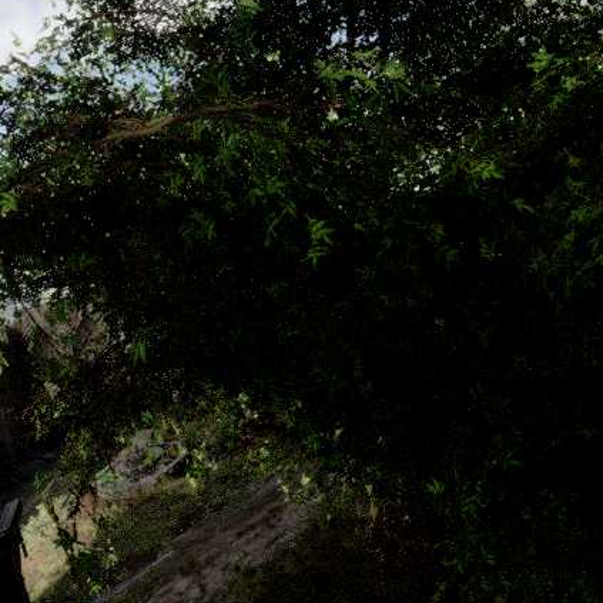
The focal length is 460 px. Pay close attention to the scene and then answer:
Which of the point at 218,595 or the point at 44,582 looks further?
the point at 44,582

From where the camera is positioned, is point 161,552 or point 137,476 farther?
point 137,476

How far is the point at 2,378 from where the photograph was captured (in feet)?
96.9

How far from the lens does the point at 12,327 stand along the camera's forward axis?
31.6 meters

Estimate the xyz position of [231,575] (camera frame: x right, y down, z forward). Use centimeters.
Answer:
(-190, 711, 1280)

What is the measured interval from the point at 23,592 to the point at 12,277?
257 inches

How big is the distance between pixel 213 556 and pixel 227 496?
2936 millimetres

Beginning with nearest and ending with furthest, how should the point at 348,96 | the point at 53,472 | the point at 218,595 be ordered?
1. the point at 348,96
2. the point at 218,595
3. the point at 53,472

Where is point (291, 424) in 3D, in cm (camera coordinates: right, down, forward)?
(-8, 84, 335)

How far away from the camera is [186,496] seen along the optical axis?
57.9ft

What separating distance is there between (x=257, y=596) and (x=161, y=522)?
234 inches

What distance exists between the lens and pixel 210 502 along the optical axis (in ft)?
54.4

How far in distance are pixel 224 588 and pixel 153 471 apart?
876 centimetres

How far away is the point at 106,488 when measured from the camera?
19154mm

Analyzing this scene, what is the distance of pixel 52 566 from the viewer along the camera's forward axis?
50.2 ft

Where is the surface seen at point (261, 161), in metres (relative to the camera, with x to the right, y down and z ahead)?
(-0.21, -0.73, 2.28)

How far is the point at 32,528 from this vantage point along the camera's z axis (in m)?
17.4

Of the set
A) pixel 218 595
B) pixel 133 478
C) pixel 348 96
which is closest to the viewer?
pixel 348 96

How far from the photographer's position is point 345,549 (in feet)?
41.1

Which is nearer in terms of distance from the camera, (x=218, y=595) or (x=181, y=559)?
(x=218, y=595)

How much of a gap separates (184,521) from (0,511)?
40.2 feet

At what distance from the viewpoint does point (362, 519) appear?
44.7 feet

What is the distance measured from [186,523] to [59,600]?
400cm
